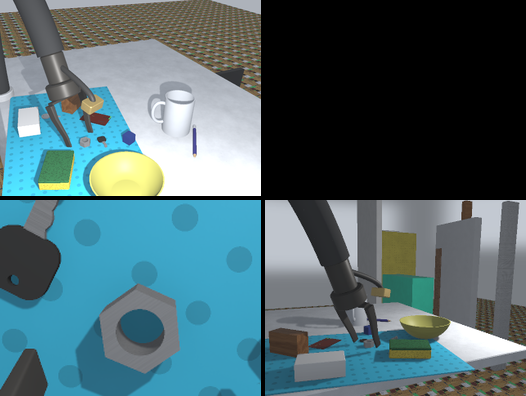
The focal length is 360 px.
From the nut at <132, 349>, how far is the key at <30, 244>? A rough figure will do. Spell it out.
Two inches.

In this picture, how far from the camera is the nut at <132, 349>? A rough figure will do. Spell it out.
Five inches.

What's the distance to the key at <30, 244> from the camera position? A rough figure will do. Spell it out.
Five inches.

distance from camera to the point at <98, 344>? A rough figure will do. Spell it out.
Five inches.

